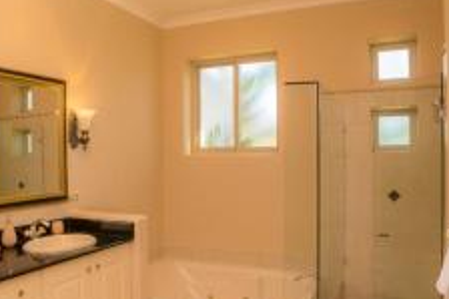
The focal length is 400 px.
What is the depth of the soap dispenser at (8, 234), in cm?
250.1
